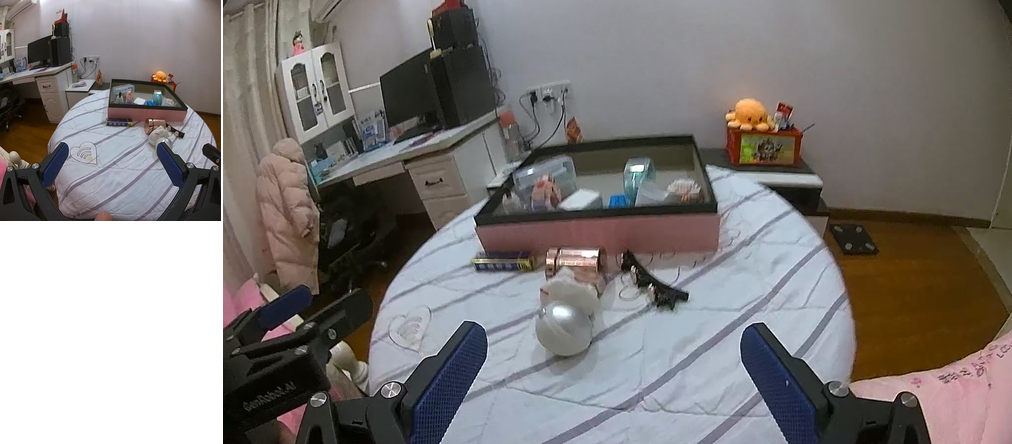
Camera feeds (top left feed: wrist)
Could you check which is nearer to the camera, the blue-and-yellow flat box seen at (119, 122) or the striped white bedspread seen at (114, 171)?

striped white bedspread

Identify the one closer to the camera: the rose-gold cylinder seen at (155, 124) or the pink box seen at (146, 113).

rose-gold cylinder

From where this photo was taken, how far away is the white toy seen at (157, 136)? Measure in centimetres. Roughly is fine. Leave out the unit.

23

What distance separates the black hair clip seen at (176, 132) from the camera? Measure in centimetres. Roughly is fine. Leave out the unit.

27

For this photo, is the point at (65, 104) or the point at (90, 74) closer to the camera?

point at (65, 104)

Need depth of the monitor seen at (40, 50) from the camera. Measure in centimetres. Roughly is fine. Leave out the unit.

111

